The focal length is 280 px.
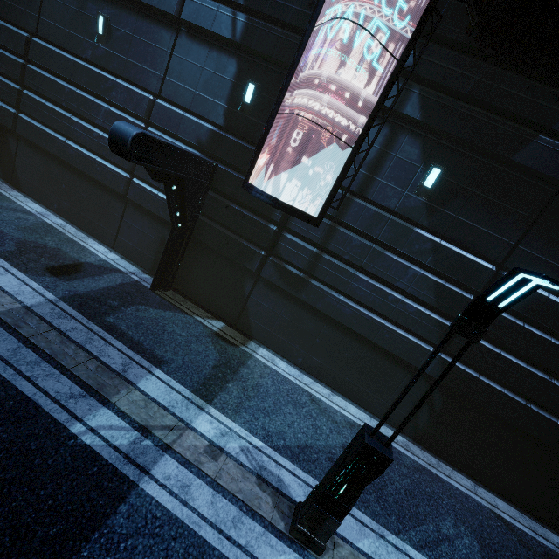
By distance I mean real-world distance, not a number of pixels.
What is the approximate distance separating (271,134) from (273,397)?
798cm

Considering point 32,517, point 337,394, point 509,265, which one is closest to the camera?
point 32,517

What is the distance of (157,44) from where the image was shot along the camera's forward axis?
9.35 meters

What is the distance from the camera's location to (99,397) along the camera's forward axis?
5680mm

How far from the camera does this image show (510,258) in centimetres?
757

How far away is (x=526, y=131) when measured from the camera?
22.5 feet

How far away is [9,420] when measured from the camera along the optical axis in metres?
4.61

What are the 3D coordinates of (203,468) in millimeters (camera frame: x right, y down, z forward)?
(-1442, 3610, 5336)

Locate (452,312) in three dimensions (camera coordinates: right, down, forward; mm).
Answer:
(4947, 939, 8016)

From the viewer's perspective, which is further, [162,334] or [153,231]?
[153,231]

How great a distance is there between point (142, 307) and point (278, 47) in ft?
28.9

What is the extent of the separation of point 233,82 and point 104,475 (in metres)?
10.5

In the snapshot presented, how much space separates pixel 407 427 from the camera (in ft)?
30.1

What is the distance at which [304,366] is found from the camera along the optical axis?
986cm

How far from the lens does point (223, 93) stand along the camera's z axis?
9016mm

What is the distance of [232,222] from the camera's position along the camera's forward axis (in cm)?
946

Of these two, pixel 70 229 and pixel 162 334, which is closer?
pixel 162 334

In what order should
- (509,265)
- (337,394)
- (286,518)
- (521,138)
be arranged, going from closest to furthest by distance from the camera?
(286,518)
(521,138)
(509,265)
(337,394)

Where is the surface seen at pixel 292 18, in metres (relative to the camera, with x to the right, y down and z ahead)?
(0.36, -7.35, 7.88)

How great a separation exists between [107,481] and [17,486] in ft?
3.72

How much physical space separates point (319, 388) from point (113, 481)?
6.36 m

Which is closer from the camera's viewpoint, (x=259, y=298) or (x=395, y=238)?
(x=395, y=238)

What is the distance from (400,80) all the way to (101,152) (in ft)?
33.9
